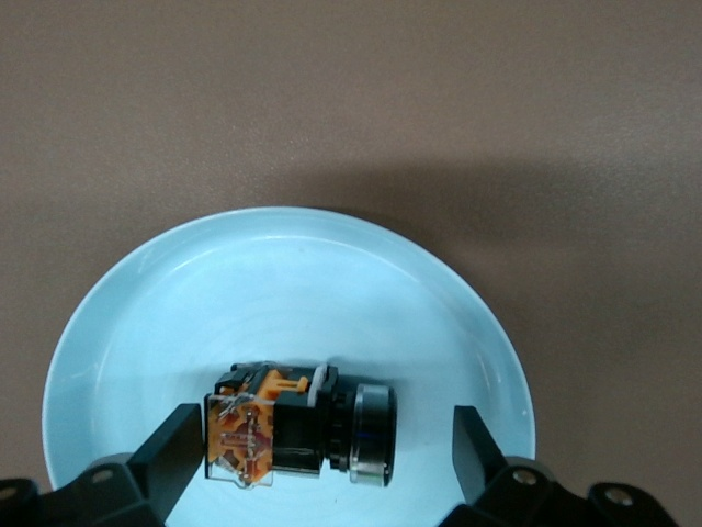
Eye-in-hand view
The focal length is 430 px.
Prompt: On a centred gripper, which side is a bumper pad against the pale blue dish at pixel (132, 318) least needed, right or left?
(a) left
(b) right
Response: b

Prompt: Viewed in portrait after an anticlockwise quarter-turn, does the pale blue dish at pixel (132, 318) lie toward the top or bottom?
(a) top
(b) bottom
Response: b

